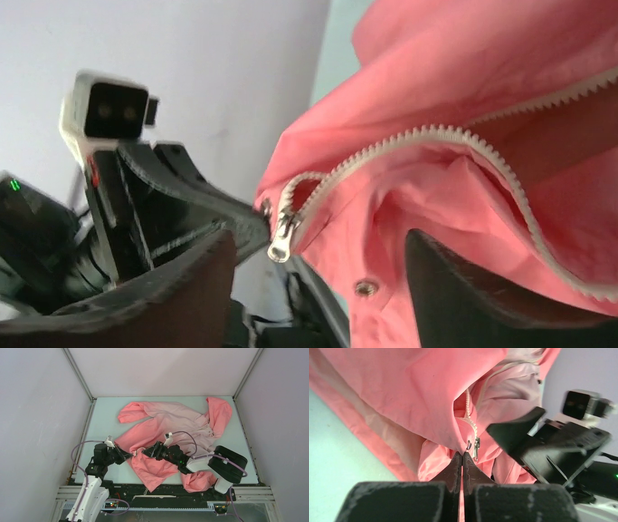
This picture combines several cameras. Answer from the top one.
To bring the tool in line with the metal snap located at (366, 287), nudge it right.
Looking through the camera, the metal snap located at (366, 287) is about 18.4 centimeters away.
To be in line with the whitish zipper teeth located at (440, 136), the fingertips should slide 5.2 centimeters right.
Looking through the camera, the whitish zipper teeth located at (440, 136) is about 16.5 centimeters away.
